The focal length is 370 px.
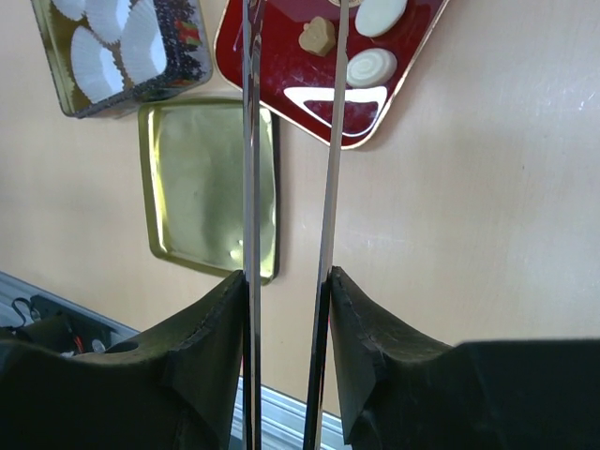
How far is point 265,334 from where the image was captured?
39.2 cm

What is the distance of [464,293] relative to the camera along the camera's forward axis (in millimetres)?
281

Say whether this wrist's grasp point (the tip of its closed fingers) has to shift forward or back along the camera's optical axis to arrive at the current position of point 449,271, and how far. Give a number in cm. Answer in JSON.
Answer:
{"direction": "forward", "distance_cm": 13.4}

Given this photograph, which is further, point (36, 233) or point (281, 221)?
point (36, 233)

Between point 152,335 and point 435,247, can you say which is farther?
point 435,247

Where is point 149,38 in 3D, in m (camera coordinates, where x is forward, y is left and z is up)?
(0.351, 0.146, 0.181)

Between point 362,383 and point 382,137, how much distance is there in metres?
0.24

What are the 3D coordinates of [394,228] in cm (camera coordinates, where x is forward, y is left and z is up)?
(29.7, -7.4, 0.0)

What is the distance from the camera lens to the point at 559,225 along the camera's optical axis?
0.789 feet

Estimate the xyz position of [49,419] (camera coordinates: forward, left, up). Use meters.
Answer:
(0.037, 0.026, -0.020)

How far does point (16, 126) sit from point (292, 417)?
0.56m

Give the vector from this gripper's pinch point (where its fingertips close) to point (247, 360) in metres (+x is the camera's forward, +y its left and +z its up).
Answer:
(-0.026, 0.013, -0.025)

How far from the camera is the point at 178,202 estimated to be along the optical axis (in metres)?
0.41

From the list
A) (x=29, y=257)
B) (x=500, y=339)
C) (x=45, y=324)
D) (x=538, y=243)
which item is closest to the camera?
(x=538, y=243)

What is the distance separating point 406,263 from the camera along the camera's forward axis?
0.979 ft

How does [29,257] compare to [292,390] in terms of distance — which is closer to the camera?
[292,390]

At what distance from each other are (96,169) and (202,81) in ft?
0.71

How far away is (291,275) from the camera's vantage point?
35.8 centimetres

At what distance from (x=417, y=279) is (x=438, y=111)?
130mm

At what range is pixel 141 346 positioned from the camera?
0.07 m

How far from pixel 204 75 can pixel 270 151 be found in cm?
9.9

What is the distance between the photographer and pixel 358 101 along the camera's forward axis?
0.28 meters

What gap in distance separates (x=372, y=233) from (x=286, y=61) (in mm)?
160

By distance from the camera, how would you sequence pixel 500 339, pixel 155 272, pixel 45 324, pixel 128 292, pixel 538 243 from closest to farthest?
pixel 538 243
pixel 500 339
pixel 155 272
pixel 128 292
pixel 45 324

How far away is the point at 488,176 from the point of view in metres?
0.26

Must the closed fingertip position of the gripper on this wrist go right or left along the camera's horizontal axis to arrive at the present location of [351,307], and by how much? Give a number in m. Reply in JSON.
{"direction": "right", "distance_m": 0.018}

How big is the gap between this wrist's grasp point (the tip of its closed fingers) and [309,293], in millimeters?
209
